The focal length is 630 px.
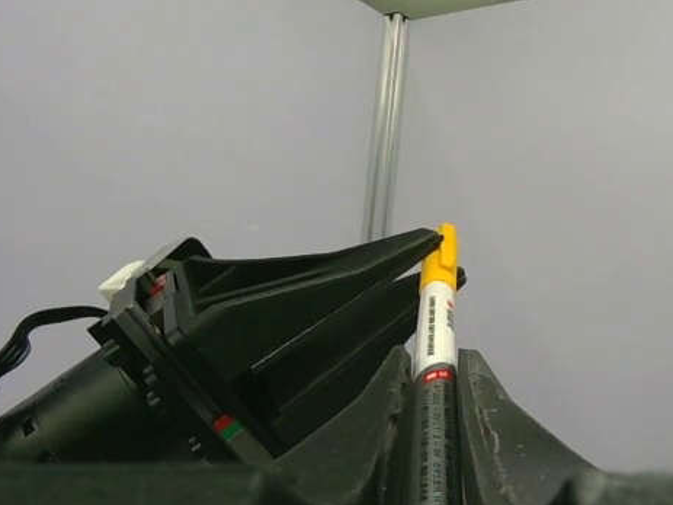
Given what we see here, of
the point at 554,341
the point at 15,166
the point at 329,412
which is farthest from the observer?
the point at 554,341

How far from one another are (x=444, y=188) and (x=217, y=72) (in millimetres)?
331

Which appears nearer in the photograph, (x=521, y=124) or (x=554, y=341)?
(x=554, y=341)

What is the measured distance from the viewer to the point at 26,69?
632 mm

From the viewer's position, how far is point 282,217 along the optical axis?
0.830 m

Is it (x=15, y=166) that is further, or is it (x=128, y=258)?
(x=128, y=258)

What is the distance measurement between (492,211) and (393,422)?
0.760 m

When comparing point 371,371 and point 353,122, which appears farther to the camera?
point 353,122

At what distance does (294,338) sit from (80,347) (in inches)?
20.78

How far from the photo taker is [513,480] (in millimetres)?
70

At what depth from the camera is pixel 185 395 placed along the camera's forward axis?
19.3cm

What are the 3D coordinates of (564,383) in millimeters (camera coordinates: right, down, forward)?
(281, 161, 733)

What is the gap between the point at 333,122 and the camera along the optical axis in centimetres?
88.4

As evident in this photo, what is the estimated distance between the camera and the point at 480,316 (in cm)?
82.3

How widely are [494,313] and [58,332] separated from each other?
1.637 feet

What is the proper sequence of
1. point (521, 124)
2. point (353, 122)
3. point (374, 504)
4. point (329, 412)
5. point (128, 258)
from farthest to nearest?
point (353, 122)
point (521, 124)
point (128, 258)
point (329, 412)
point (374, 504)

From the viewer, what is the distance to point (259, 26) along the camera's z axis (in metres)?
0.802

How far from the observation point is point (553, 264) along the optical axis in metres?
0.759

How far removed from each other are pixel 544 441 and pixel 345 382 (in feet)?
0.397

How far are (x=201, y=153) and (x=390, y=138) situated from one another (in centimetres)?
29.7

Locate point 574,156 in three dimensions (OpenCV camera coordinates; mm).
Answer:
(297, -120, 752)

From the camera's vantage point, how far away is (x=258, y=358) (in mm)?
193

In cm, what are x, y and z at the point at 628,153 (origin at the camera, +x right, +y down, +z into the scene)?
(34.6, -11.8, 70.6)
